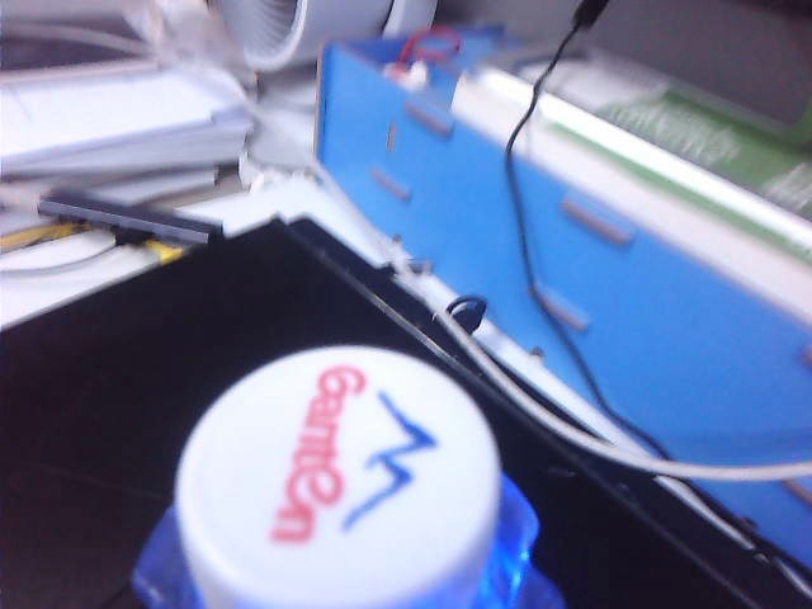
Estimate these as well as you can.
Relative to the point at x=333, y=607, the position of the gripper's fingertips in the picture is higher.
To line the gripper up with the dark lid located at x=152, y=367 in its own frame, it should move 4.8 inches to the left and 3.7 inches down.
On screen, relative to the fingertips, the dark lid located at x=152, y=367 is higher.
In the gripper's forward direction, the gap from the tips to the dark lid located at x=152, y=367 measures 6.3 inches.
